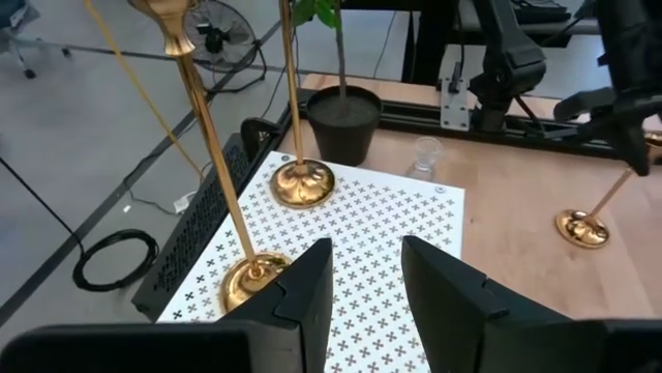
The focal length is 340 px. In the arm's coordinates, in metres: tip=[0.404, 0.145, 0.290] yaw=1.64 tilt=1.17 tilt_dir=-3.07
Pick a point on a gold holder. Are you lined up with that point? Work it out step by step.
Gold holder: at (251, 274)
Going straight down, the gripper lands: below the image
Gap right in the image ≈ -0.079 m
Gap up in the image ≈ 0.082 m
Image right, in the arm's axes = (cos(yaw), sin(yaw)) = (cos(1.64), sin(1.64)) = (-0.069, 0.998)
Image up, in the arm's axes = (-sin(yaw), cos(yaw)) = (-0.998, -0.069)
Move = gap right × image right + gap up × image up = -0.079 × (-0.069, 0.998) + 0.082 × (-0.998, -0.069) = (-0.076, -0.084) m
Target = tip + move = (0.404, 0.145) + (-0.076, -0.084) = (0.328, 0.061) m
Length of the move = √((-0.076)² + (-0.084)²) = 0.113 m
Lined up (within 0.02 m)? 0.113 ≥ 0.02, so no
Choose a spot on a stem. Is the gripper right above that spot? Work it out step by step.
Stem: at (343, 83)
Going straight down, the gripper lands: below the image
Gap right in the image ≈ 0.001 m
Gap up in the image ≈ 0.397 m
Image right, in the arm's axes = (cos(yaw), sin(yaw)) = (cos(1.64), sin(1.64)) = (-0.069, 0.998)
Image up, in the arm's axes = (-sin(yaw), cos(yaw)) = (-0.998, -0.069)
Move = gap right × image right + gap up × image up = 0.001 × (-0.069, 0.998) + 0.397 × (-0.998, -0.069) = (-0.396, -0.026) m
Target = tip + move = (0.404, 0.145) + (-0.396, -0.026) = (0.008, 0.119) m
Length of the move = √((-0.396)² + (-0.026)²) = 0.397 m
Lined up (within 0.02 m)? 0.397 ≥ 0.02, so no
